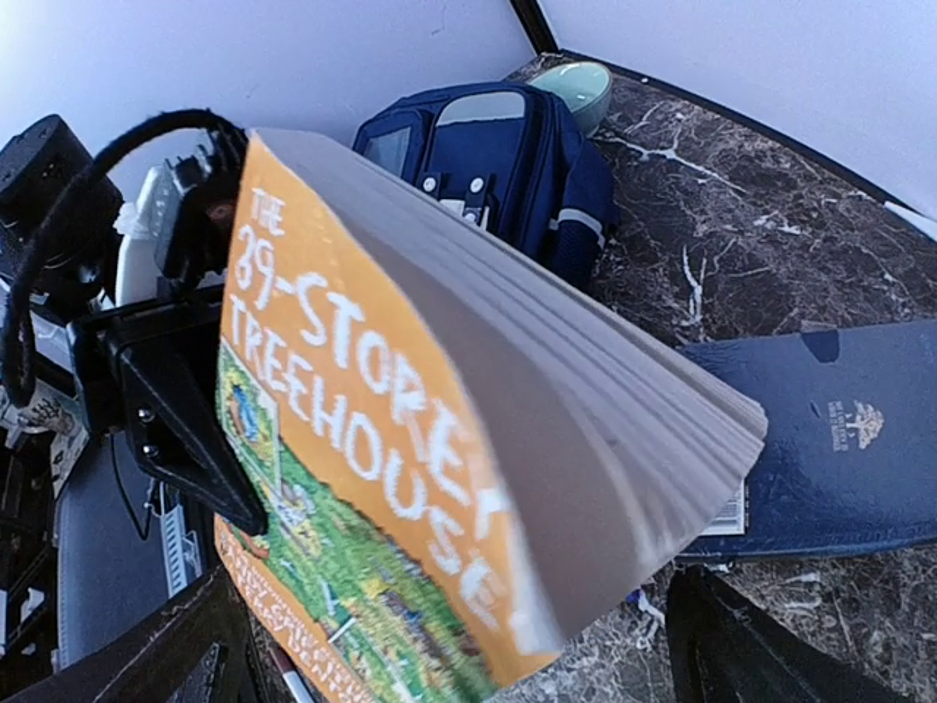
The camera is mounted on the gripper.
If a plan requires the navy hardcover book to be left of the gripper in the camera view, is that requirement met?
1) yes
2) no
2
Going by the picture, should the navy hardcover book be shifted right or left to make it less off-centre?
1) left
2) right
1
